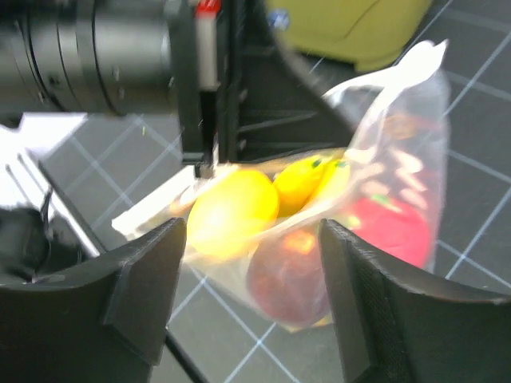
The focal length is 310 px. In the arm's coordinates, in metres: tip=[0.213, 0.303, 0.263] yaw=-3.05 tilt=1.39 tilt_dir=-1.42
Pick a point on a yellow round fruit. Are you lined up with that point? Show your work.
Yellow round fruit: pixel (299, 179)
Where the gripper would land if it went straight down: (317, 307)
Error right in the picture ≈ 0.010 m (as if seen from straight overhead; perspective puts the point's pixel left of the landing spot)
Error up in the picture ≈ 0.080 m
Picture right, in the arm's axes = (cos(yaw), sin(yaw)) = (cos(-3.05), sin(-3.05)) = (-0.996, -0.091)
Picture up, in the arm's axes = (-sin(yaw), cos(yaw)) = (0.091, -0.996)
Move = error right · picture right + error up · picture up = 0.010 · (-0.996, -0.091) + 0.080 · (0.091, -0.996) = (-0.003, -0.081) m
Target = tip + move = (0.213, 0.303) + (-0.003, -0.081) = (0.210, 0.222) m
Length of the move = √((-0.003)² + (-0.081)²) = 0.081 m
Lined up (within 0.02 m)? 0.081 ≥ 0.02, so no
